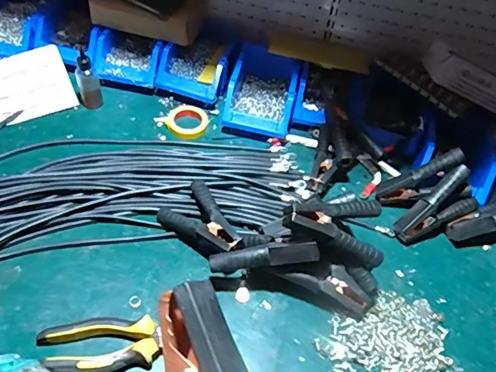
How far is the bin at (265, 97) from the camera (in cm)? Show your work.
Endpoints: (263, 47), (241, 135)
Actual size ~ 16.5 cm
Size in the image = sqrt((263 - 241)**2 + (135 - 47)**2) = 91 px
Focal length ~ 450 px
Depth = focal length * actual size / size in the image = 450 * 16.5 / 91 = 81.6 cm
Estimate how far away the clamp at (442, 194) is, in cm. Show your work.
Endpoints: (397, 239), (470, 170)
Actual size ~ 15.2 cm
Size in the image = sqrt((470 - 397)**2 + (239 - 170)**2) = 100 px
Depth = focal length * actual size / size in the image = 450 * 15.2 / 100 = 68.4 cm
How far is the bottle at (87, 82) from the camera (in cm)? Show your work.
Endpoints: (80, 47), (95, 109)
Actual size ~ 11.0 cm
Size in the image = sqrt((95 - 80)**2 + (109 - 47)**2) = 64 px
Depth = focal length * actual size / size in the image = 450 * 11.0 / 64 = 77.3 cm
